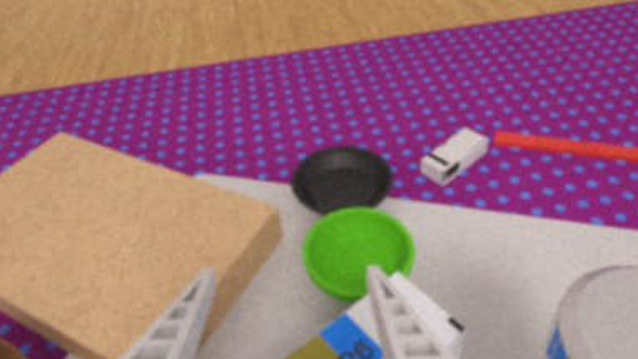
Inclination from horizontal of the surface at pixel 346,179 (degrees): 0
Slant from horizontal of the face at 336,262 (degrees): 0
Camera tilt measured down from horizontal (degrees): 43
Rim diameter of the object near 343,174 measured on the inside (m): 0.068
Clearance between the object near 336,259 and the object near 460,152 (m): 0.067
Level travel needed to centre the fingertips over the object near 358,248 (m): 0.092
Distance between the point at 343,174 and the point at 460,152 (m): 0.091
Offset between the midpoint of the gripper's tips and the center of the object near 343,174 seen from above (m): 0.163
